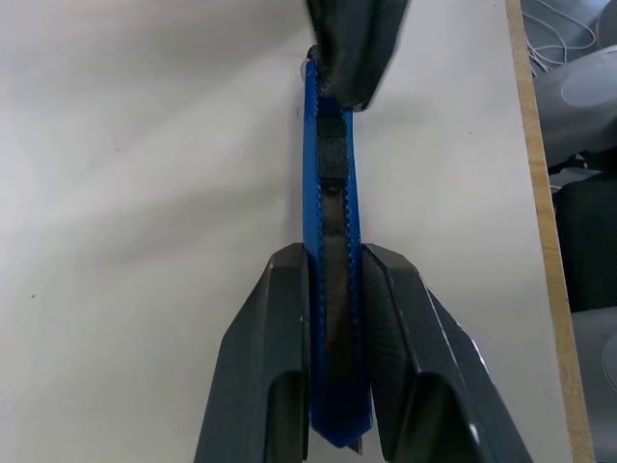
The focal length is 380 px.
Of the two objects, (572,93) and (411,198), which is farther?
(572,93)

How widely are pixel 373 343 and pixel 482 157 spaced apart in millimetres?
89

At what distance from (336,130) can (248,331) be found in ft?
0.217

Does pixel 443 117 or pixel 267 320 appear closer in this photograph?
pixel 267 320

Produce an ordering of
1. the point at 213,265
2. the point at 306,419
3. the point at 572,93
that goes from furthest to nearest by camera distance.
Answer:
the point at 572,93
the point at 213,265
the point at 306,419

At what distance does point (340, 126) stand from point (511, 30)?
11.6cm

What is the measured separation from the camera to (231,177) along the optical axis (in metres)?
0.125

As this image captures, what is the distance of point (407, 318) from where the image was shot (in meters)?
0.065

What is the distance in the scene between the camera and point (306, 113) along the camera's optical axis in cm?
11.6

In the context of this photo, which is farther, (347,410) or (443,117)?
(443,117)

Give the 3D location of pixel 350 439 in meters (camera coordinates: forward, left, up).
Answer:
(0.077, -0.009, -0.042)

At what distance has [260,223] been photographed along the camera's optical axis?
117 mm

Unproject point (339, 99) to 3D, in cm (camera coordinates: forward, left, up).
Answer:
(9.6, -0.8, 3.4)

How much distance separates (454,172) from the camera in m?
0.129

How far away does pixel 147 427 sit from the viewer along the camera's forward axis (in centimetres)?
9.3

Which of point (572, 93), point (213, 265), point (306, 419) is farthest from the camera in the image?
point (572, 93)

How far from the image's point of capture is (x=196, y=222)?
0.118 metres

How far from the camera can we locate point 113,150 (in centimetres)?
13.1

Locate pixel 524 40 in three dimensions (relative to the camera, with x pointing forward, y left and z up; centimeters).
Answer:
(16.4, -9.5, 8.5)

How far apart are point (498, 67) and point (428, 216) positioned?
0.272 ft

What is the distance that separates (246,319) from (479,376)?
0.040m

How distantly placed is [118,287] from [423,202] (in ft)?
0.316

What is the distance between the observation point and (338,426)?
0.078 m
